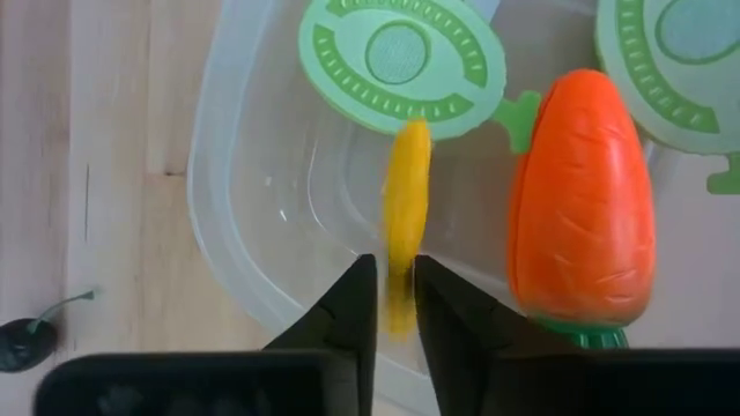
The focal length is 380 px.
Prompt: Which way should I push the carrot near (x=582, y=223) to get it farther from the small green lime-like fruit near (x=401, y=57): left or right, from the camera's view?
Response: Right.

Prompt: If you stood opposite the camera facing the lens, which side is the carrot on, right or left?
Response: Left.

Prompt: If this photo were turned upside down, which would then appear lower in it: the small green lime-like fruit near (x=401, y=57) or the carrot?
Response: The small green lime-like fruit.

